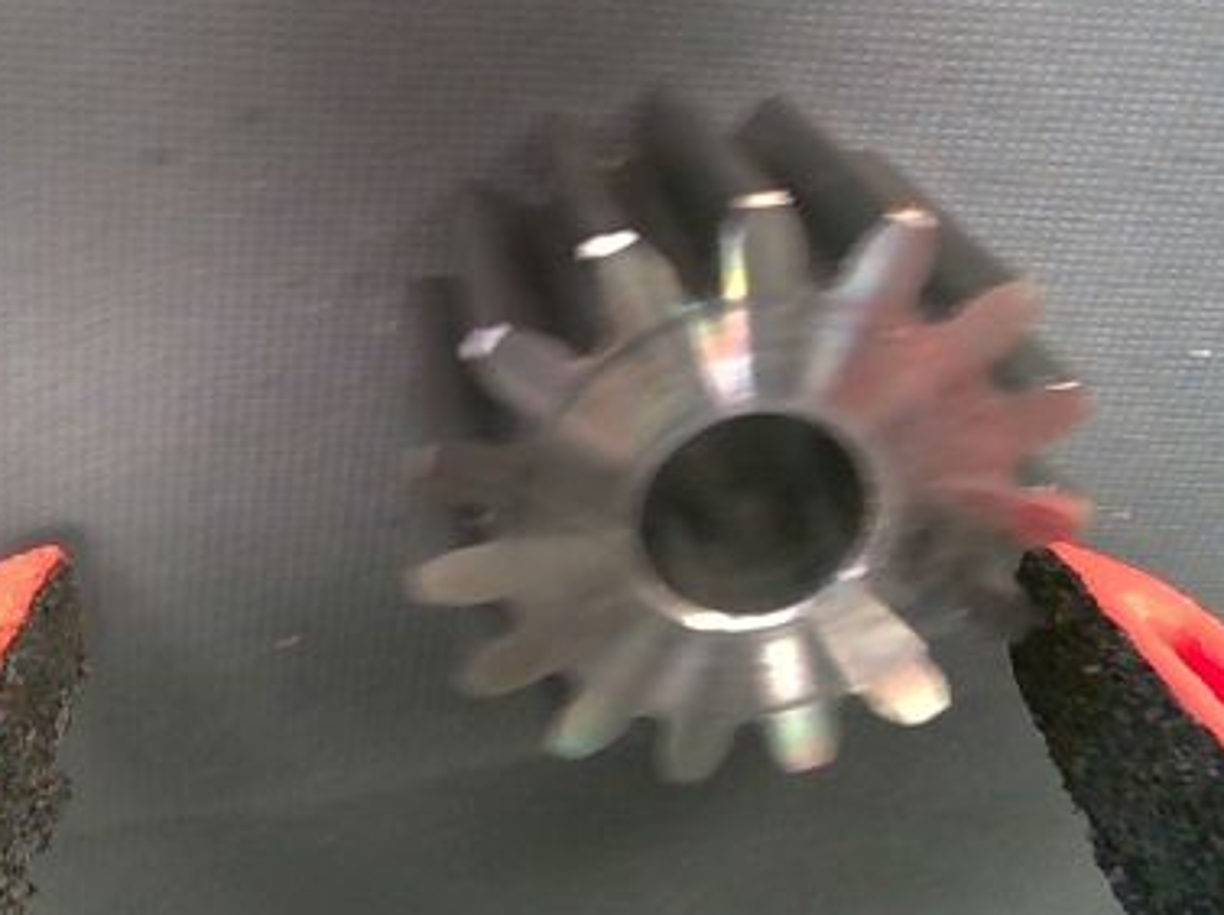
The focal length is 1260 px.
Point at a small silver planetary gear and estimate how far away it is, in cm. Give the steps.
Pixel: (735, 498)
Opposite edges: (736, 732), (776, 104)
Size in the image = √((776 - 736)² + (732 - 104)²) = 629 px
Physical size ≈ 4.3 cm
Depth = focal length × physical size / size in the image = 1260 × 4.3 / 629 = 8.6 cm
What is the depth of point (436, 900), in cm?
12.0
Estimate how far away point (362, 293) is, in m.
0.10
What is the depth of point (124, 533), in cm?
10.1
